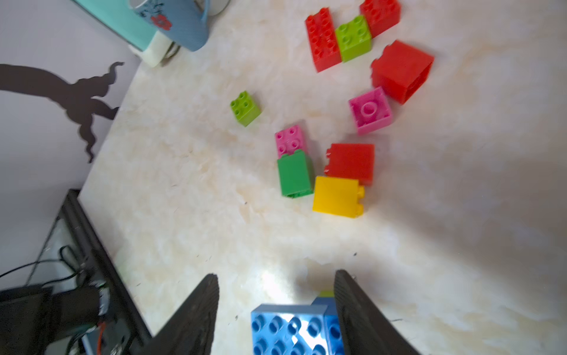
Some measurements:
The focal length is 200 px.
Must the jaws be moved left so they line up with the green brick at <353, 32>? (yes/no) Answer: no
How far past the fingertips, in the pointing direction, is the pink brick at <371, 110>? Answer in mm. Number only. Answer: 142
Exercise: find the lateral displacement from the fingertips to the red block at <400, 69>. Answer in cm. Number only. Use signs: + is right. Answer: +11.1
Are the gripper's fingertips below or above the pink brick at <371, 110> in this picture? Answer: below
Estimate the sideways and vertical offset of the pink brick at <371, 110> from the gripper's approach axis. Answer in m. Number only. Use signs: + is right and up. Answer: +0.094, +0.049
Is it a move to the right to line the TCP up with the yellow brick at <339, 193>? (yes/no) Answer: yes
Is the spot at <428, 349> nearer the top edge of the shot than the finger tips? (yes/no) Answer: no
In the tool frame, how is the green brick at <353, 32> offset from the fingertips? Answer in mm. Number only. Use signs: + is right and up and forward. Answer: +84, +117, +200
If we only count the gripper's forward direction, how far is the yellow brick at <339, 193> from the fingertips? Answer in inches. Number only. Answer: 3.7
